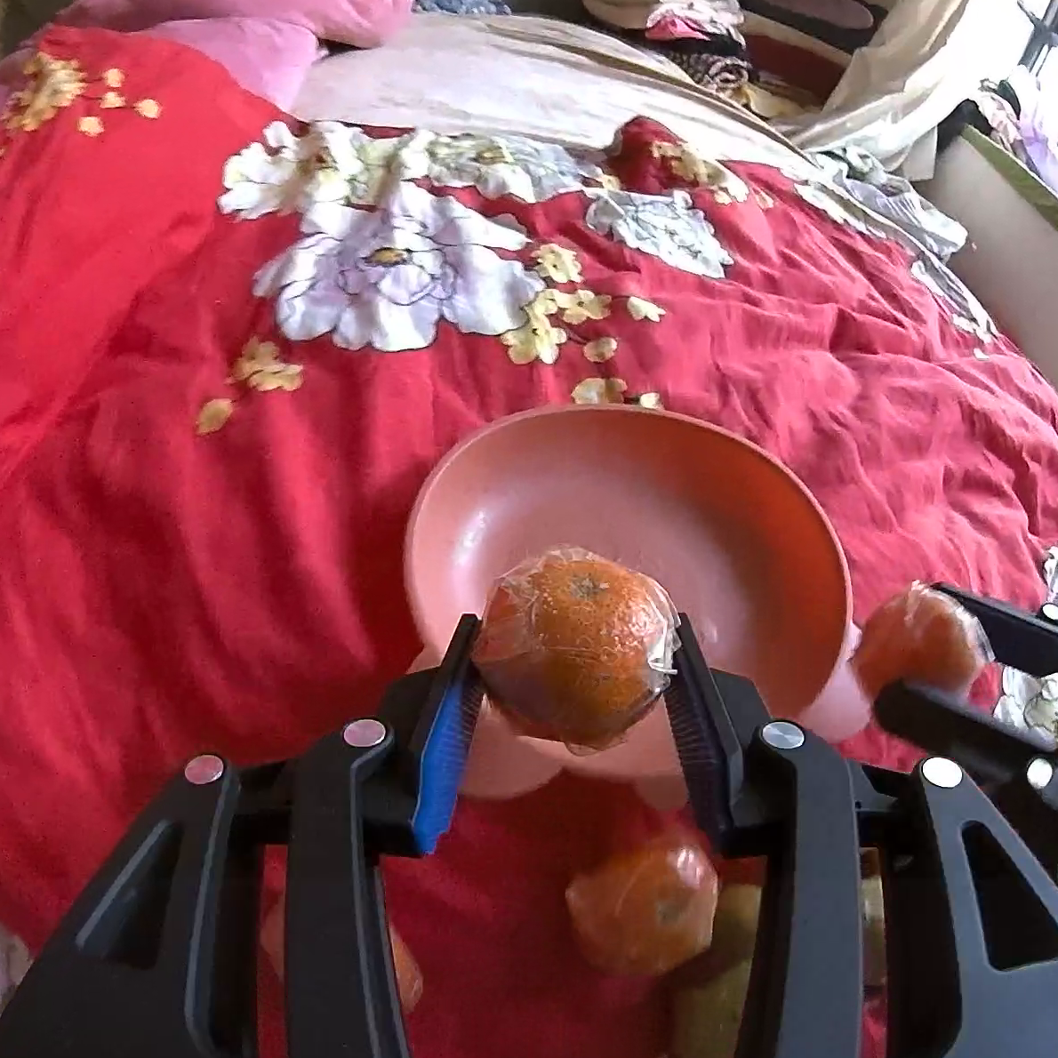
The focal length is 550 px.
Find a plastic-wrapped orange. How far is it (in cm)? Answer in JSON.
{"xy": [573, 653], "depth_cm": 9.2}
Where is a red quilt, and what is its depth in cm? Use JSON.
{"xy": [133, 524], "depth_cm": 14.9}
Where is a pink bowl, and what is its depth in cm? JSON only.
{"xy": [671, 496], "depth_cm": 21.2}
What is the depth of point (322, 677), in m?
0.14
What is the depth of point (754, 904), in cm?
12.8
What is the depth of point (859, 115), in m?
1.09
